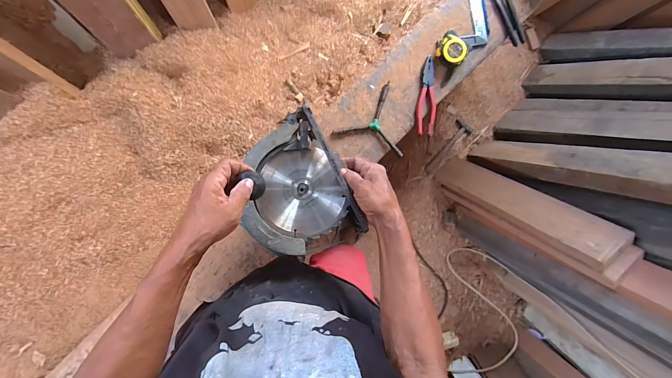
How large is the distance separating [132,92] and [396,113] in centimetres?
68.8

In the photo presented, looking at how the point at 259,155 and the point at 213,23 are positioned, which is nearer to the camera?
the point at 259,155

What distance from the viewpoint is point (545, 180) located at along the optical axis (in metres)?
1.062

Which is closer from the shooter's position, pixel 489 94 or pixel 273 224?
pixel 273 224

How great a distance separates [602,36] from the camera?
3.742 ft

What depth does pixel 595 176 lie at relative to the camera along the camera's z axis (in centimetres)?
90.8

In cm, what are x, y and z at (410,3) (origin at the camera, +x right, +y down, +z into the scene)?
(27.8, -69.9, 112.2)

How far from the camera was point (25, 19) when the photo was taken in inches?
28.38

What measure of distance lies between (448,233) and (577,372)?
791 mm

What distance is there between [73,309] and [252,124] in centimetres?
63.0

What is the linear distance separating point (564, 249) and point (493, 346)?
2.405 feet

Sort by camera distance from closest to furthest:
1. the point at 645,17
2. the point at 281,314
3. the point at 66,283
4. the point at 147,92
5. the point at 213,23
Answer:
the point at 281,314 → the point at 66,283 → the point at 147,92 → the point at 213,23 → the point at 645,17

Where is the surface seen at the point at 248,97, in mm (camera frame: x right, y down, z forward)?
(-257, -268, 878)

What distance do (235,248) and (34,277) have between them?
0.449 meters

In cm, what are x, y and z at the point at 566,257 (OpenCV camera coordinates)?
(73.9, 21.9, 95.7)

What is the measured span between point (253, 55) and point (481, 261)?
1.300m

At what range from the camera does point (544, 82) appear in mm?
1258

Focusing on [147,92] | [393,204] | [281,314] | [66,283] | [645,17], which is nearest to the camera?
[281,314]

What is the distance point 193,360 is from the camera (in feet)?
1.001

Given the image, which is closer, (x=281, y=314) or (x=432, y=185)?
(x=281, y=314)

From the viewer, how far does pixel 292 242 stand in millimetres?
496

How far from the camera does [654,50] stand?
953 mm

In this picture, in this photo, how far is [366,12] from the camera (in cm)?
101.5
